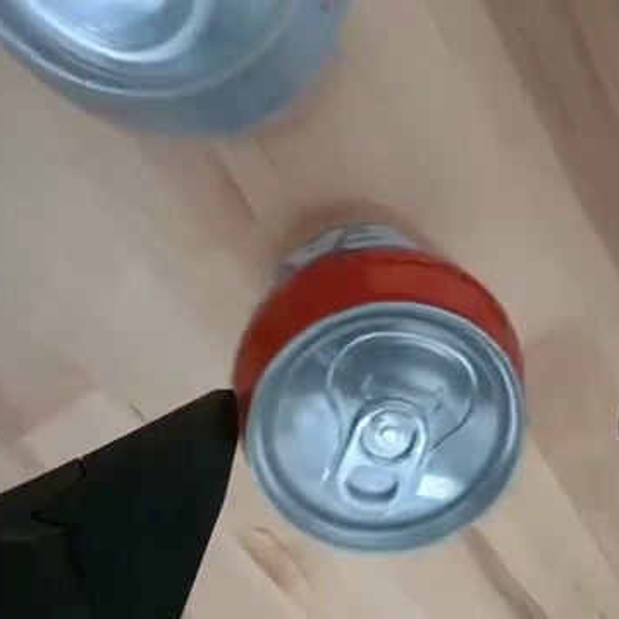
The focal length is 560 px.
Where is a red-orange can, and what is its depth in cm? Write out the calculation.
Position in the image: (379, 377)
Opposite edges: (306, 532), (454, 266)
Size in pixels = sqrt((454 - 306)**2 + (532 - 266)**2) = 304 px
Physical size ~ 6.1 cm
Distance from the camera = focal length * physical size / size in pixels = 560 * 6.1 / 304 = 11.2 cm
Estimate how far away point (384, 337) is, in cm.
10.5
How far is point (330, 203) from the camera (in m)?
0.210
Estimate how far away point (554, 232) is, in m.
0.222
